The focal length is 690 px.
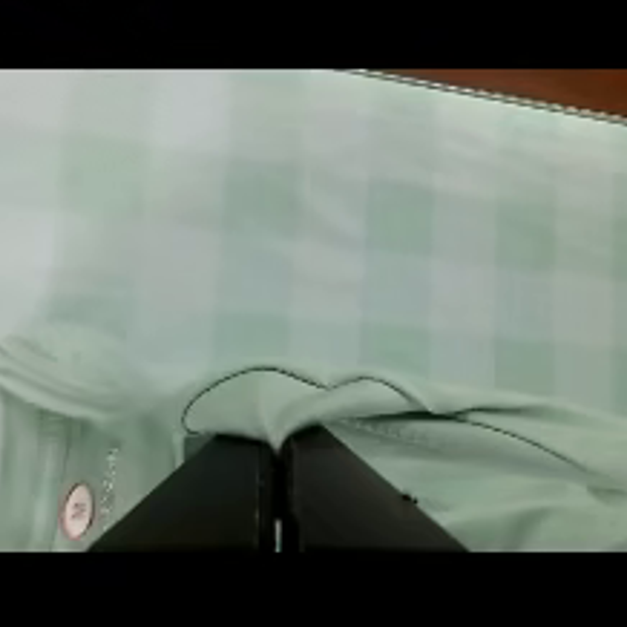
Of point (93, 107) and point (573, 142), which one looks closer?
point (93, 107)

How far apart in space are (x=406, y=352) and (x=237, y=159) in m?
0.135

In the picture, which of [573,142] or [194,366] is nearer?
[194,366]

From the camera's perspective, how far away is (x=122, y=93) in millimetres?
343

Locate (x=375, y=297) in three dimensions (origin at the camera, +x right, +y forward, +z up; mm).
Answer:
(33, 368, 8)

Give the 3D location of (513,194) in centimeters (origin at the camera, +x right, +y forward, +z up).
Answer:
(11.4, 40.0, 6.8)

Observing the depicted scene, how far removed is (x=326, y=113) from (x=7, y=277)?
0.183 m

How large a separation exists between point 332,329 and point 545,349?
12.6 centimetres

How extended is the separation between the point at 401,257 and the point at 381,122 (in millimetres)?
75

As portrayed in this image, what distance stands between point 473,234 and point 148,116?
7.32 inches

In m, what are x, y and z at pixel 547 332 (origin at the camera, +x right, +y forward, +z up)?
(0.133, 0.396, -0.011)

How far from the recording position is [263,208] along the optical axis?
0.357 metres

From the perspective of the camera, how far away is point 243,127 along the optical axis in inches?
14.12

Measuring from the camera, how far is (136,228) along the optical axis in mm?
338

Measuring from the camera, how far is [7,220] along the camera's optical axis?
32.1 cm

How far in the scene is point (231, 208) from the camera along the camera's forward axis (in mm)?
352

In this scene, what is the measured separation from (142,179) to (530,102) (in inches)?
8.97

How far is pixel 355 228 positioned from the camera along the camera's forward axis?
370 millimetres

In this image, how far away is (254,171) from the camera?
0.358 m

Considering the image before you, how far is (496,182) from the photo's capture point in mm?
397
